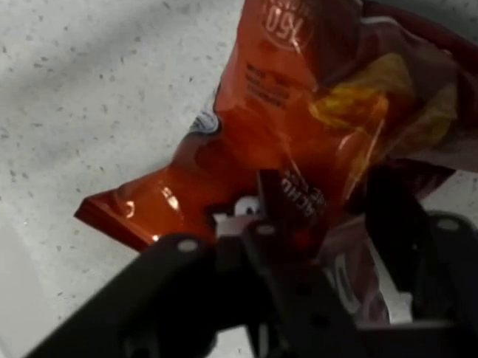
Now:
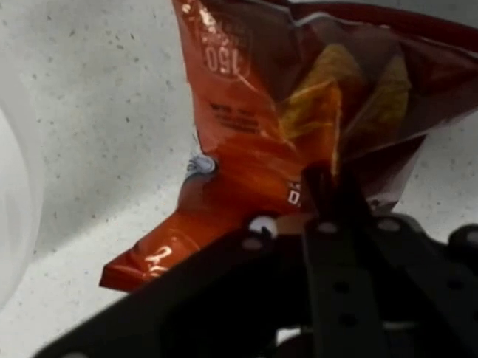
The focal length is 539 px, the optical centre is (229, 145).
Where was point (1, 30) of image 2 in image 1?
[26, 201]
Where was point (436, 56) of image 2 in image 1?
moved
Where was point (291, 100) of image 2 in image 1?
moved
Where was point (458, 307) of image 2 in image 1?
on the gripper
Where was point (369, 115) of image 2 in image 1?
moved
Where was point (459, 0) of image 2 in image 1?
out of view
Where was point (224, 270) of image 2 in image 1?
on the gripper
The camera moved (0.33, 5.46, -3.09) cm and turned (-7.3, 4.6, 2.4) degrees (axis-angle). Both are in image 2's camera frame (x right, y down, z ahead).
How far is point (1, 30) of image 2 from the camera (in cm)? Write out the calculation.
In image 1: (26, 201)
Lens distortion: small
Corrected for the turn = (26, 201) rotated by (7.3, -4.6, -2.4) degrees = (-22, 142)
Shift in y = 142 − 30 = 112 px
Pixels from centre = 142 − 145 = -3 px
Depth = (focal length × move down − pixels from centre × move ahead) / shift = (539 × 5.46 − (-3) × (-3.09)) / 112 = (2942.94 − 9.27) / 112 = 2933.67 / 112 = 26.2 cm
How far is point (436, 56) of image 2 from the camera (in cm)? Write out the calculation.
In image 1: it moved, so can't triangulate
Depth by eye ≈ 15.1 cm
